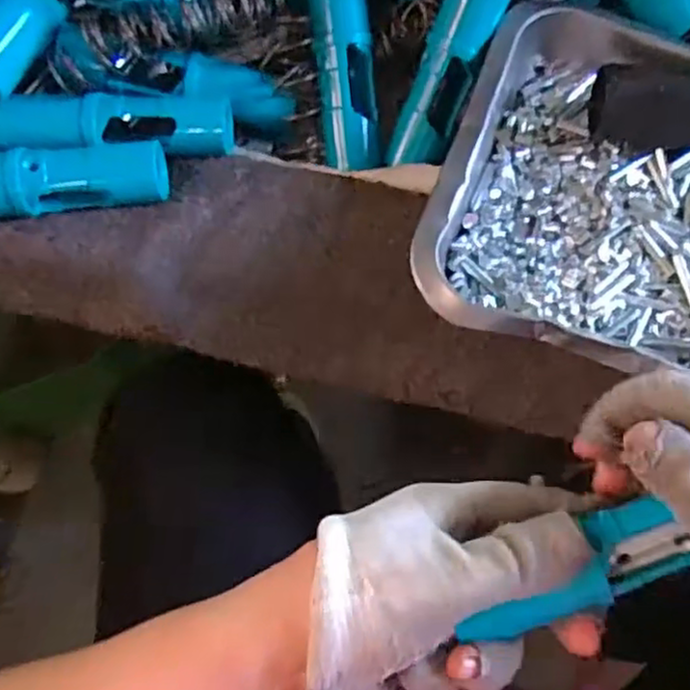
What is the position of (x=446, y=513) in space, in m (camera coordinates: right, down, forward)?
(0.038, 0.062, 0.262)

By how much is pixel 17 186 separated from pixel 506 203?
0.227 meters

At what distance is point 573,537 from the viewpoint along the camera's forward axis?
0.238 m

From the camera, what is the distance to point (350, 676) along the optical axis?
236 mm

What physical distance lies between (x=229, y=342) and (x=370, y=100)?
5.63 inches

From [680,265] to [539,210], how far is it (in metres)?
0.070

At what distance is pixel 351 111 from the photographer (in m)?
0.365

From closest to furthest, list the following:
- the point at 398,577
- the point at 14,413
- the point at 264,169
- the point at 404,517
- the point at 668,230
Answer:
the point at 398,577
the point at 404,517
the point at 668,230
the point at 264,169
the point at 14,413

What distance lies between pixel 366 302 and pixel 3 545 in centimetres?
73.3

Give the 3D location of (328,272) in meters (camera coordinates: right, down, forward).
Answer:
(-0.008, -0.037, 0.360)

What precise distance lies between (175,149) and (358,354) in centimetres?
13.8

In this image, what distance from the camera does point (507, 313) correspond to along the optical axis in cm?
31.7

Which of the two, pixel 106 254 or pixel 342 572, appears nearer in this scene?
pixel 342 572

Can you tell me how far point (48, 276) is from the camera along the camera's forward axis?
367mm

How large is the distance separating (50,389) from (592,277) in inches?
30.44

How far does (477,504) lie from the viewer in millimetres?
268

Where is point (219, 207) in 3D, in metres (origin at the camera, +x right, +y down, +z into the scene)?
(-0.060, -0.066, 0.347)

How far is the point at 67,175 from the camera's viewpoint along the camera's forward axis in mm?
340

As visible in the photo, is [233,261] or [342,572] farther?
[233,261]

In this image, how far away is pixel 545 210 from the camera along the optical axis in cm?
33.2

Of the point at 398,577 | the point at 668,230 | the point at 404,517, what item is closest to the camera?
the point at 398,577

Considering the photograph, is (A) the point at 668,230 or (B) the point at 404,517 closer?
(B) the point at 404,517

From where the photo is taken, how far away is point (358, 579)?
0.233 m
